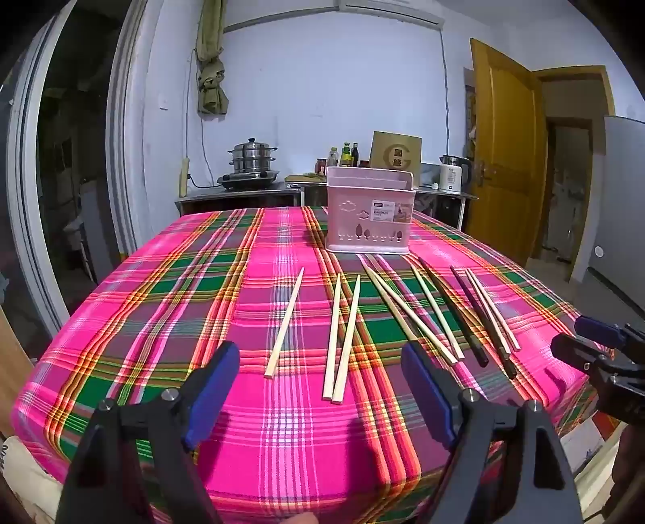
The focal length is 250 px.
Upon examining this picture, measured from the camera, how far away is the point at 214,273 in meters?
0.330

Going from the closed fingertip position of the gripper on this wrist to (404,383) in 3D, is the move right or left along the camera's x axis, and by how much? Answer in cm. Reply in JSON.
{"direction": "right", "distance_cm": 6.5}

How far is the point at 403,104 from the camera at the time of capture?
1.403 metres

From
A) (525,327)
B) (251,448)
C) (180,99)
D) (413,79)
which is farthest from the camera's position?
(413,79)

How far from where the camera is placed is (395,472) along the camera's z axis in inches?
4.17

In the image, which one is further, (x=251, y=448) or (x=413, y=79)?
(x=413, y=79)

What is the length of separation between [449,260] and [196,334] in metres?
0.385

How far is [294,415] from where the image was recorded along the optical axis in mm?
146

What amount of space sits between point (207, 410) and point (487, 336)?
0.837 feet

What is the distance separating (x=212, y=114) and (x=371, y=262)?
5.775 ft

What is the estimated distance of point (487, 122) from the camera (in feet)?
3.637

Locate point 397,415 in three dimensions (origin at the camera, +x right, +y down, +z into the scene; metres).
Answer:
(0.054, 0.094, 0.144)

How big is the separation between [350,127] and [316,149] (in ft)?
0.964

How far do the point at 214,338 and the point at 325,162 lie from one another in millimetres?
1615

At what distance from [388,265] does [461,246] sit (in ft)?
0.714

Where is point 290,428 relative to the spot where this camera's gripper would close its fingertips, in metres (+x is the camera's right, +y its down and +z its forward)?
(-0.018, 0.062, 0.006)

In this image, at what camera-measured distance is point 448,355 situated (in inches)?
7.37

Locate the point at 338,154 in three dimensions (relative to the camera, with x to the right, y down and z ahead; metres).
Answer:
(0.136, -0.850, 1.578)

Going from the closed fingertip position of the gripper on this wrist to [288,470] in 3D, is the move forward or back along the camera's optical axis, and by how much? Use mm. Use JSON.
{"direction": "back", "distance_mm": 21}

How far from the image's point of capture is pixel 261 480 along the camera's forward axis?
102 mm

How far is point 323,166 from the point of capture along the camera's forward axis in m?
1.584

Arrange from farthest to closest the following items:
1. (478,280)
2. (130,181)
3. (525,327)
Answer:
(130,181) > (478,280) > (525,327)

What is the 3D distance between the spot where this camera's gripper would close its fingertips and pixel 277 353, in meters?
0.080

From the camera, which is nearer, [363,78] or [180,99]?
[180,99]

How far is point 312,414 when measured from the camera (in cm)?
14.7

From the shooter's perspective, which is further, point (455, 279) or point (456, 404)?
point (455, 279)

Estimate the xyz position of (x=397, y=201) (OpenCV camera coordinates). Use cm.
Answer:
(12.3, -11.9, 36.3)
